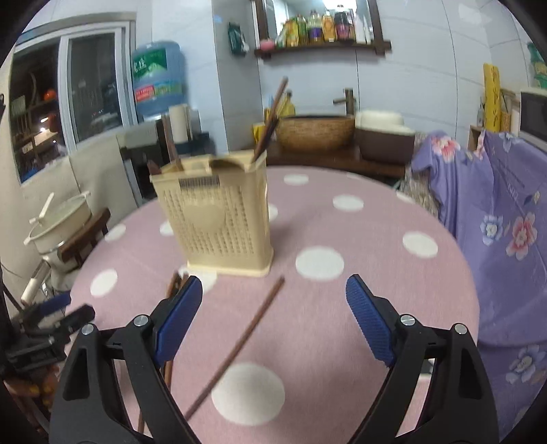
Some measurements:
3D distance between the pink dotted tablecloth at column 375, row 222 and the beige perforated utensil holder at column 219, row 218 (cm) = 29.2
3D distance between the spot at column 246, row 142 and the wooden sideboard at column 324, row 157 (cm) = 52.0
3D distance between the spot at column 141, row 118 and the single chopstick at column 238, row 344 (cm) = 127.4
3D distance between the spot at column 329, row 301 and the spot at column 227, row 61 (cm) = 109.9
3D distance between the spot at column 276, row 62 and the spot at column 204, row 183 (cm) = 119.6
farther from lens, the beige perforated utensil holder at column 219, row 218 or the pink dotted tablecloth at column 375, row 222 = pink dotted tablecloth
